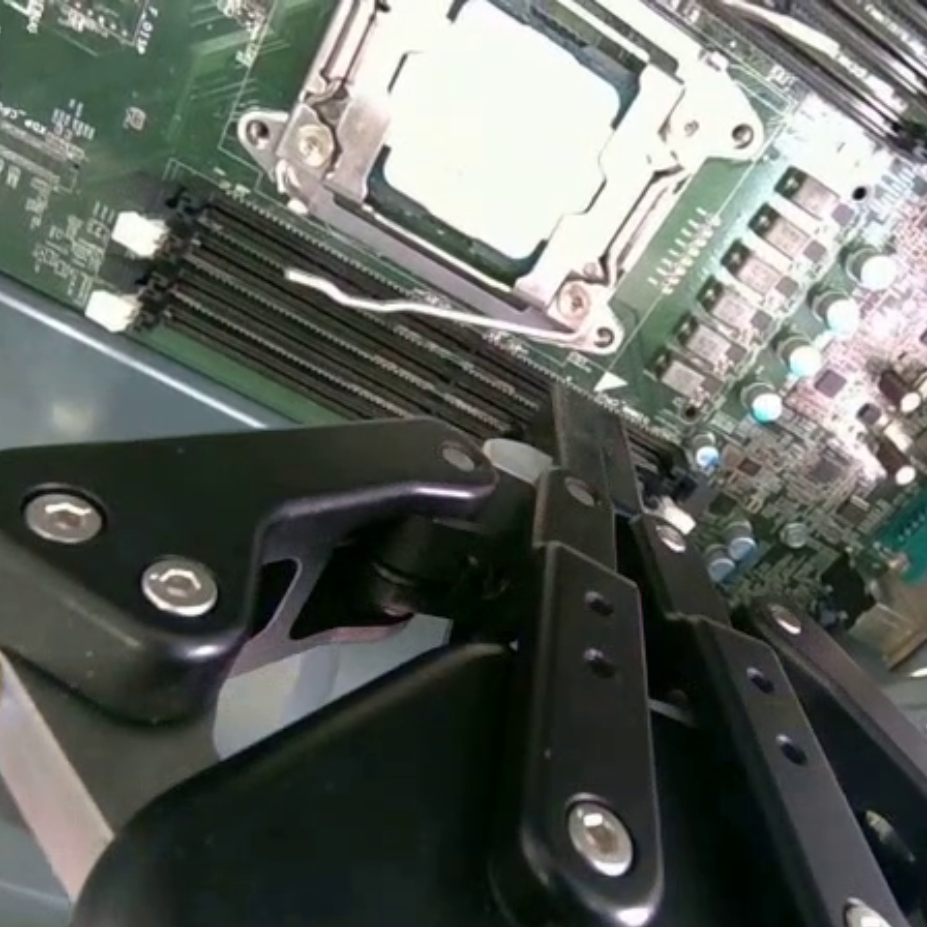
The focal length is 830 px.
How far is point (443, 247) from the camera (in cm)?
19.2
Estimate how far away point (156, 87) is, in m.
0.180
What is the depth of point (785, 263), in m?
0.196
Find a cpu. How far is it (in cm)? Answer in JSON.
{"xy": [487, 114], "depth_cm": 17.5}
